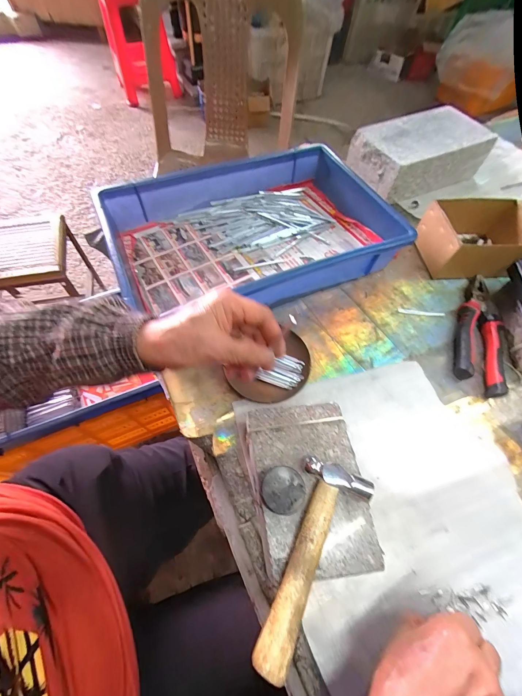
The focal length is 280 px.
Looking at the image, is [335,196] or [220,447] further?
[335,196]

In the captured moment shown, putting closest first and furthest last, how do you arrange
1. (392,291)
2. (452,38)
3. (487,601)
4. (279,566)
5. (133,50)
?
(279,566) < (487,601) < (392,291) < (133,50) < (452,38)

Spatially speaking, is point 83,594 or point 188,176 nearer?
point 83,594

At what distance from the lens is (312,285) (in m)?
0.42

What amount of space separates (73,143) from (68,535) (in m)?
1.96

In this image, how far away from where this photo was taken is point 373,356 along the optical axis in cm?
40.0

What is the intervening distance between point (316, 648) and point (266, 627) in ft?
0.31

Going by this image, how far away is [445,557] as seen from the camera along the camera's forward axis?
29.0 centimetres

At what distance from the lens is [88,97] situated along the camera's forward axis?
174.9cm

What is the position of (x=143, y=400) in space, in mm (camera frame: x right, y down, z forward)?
(-265, 120, 624)

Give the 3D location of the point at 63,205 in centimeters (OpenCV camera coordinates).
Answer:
(-94.4, -68.0, 132.6)

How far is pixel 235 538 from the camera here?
28.8cm

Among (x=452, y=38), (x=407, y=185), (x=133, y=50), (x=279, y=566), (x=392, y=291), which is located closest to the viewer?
(x=279, y=566)

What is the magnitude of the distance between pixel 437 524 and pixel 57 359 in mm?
406

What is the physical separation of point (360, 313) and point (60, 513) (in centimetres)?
46.7

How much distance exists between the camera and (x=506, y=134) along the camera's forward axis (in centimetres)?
76.7

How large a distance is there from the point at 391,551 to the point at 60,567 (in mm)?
323

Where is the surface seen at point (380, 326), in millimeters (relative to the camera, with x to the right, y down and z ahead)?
(180, -31, 429)

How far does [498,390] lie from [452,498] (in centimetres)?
15.7

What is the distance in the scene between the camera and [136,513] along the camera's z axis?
1.196ft

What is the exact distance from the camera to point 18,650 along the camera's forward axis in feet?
0.56

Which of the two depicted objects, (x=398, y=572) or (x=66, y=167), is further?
(x=66, y=167)

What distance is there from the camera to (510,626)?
27.0 centimetres
